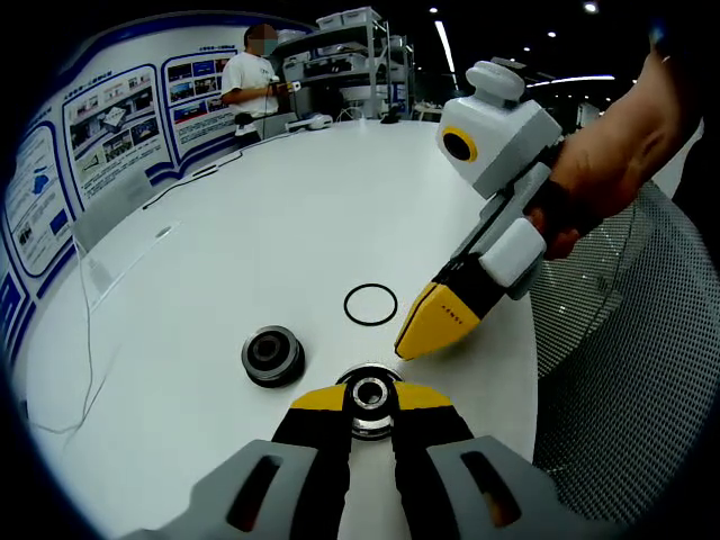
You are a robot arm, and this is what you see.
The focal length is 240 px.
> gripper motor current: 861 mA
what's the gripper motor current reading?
861 mA
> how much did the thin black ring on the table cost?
Can't tell the ring's price from a photo.
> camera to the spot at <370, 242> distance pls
~0.262 meters
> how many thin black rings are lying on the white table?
Just one
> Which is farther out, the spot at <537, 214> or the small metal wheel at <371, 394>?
The small metal wheel at <371, 394>
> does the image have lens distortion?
Yes, strong fisheye distortion
